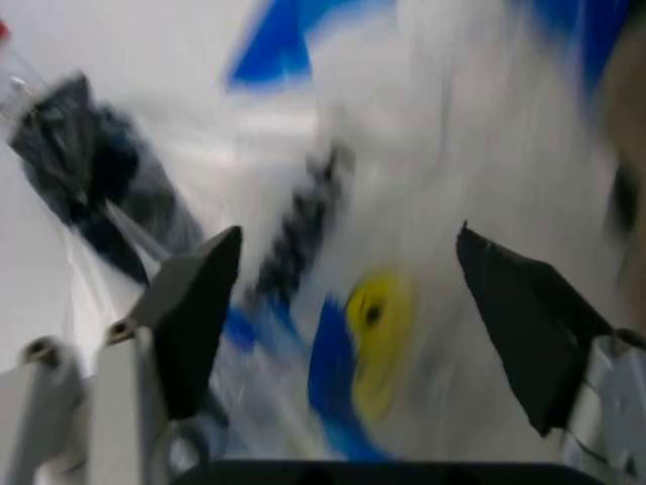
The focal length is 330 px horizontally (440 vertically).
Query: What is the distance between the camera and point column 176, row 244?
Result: 22.8 centimetres.
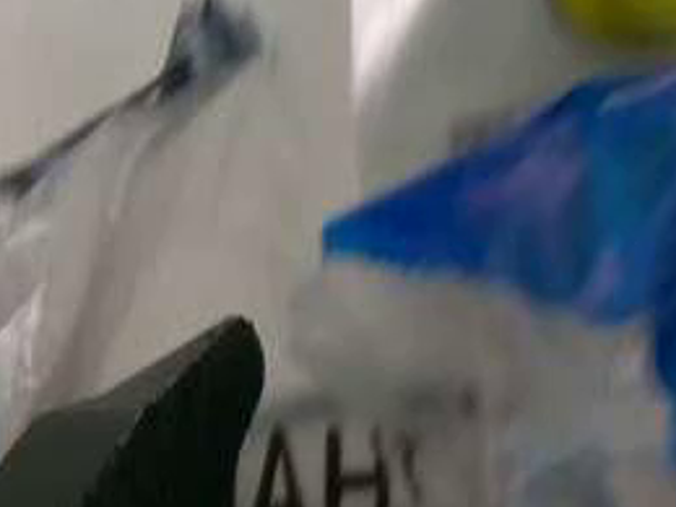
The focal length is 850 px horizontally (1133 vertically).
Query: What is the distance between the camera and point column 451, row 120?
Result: 42.9 centimetres.
